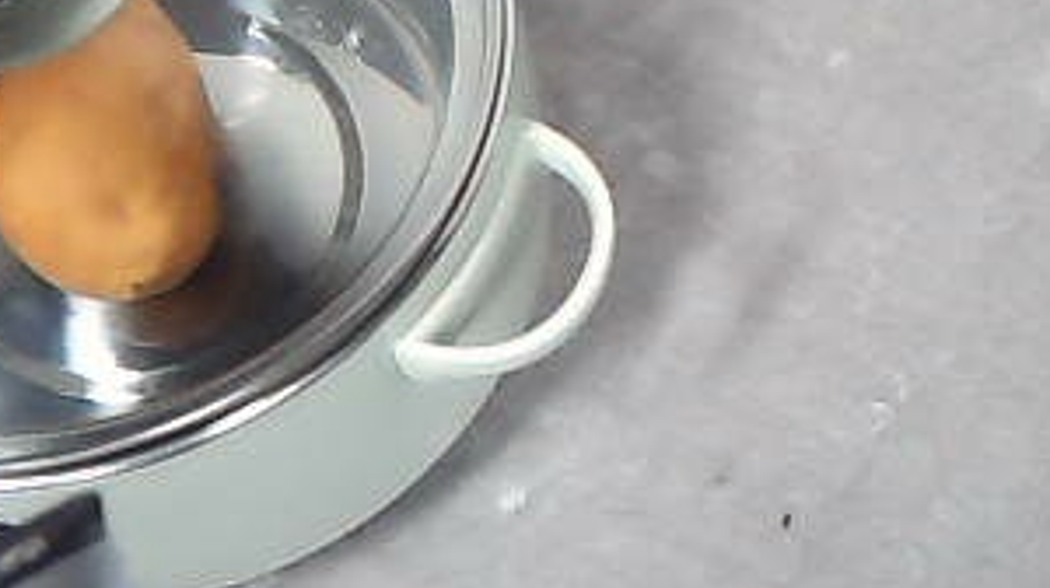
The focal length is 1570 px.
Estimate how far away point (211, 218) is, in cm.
44.6
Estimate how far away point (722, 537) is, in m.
0.491
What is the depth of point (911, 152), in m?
0.546
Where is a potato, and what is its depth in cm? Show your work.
Pixel: (96, 145)
Edge pixels: (0, 233), (209, 105)
Span in the image = √((209 - 0)² + (233 - 105)²) = 245 px
Physical span ≈ 6.5 cm
Depth = focal length × physical span / span in the image = 1570 × 6.5 / 245 = 41.7 cm
